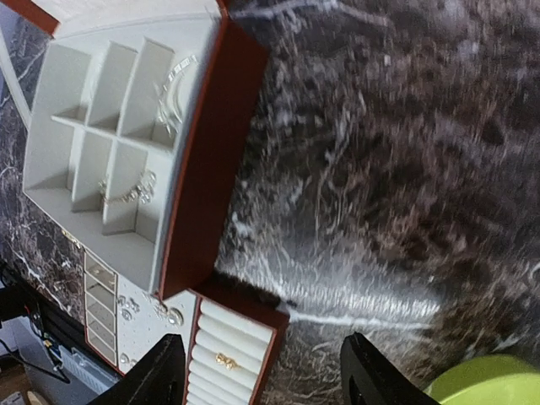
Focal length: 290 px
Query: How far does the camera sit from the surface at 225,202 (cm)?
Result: The surface at 225,202 sits about 19.9 cm away.
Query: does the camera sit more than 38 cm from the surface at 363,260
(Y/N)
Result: N
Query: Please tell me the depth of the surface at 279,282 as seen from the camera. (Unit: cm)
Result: 19.3 cm, roughly.
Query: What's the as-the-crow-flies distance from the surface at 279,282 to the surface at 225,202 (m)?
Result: Around 0.067 m, point to point.
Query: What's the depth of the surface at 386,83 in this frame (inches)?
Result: It's roughly 6.1 in from the lens.
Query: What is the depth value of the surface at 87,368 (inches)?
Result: I'd estimate 12.7 in.
